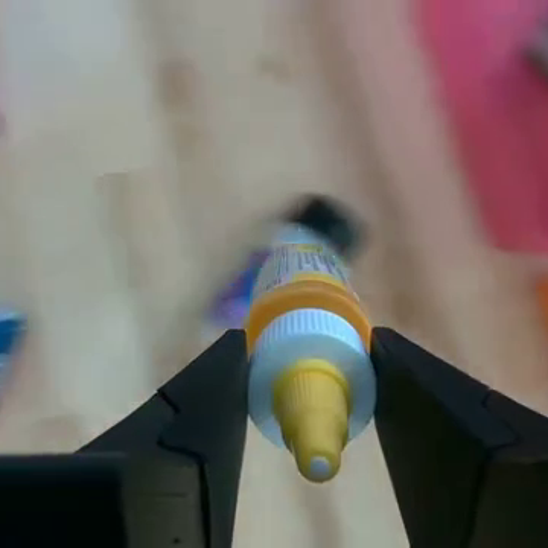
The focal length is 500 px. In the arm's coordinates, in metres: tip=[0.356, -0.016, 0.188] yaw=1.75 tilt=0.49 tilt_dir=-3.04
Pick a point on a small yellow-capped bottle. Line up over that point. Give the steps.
Small yellow-capped bottle: pixel (306, 338)
Going straight down, the gripper lands at: (319, 356)
Error right in the image ~ -0.004 m
Error up in the image ~ 0.004 m
Image right, in the arm's axes = (cos(yaw), sin(yaw)) = (cos(1.75), sin(1.75)) = (-0.178, 0.984)
Image up, in the arm's axes = (-sin(yaw), cos(yaw)) = (-0.984, -0.178)
Move = error right * image right + error up * image up = -0.004 * (-0.178, 0.984) + 0.004 * (-0.984, -0.178) = (-0.003, -0.005) m
Goal = tip + move = (0.356, -0.016) + (-0.003, -0.005) = (0.353, -0.021) m
Distance to move = sqrt((-0.003)**2 + (-0.005)**2) = 0.006 m
Lined up before the move (within 0.02 m)? 0.006 < 0.02, so yes
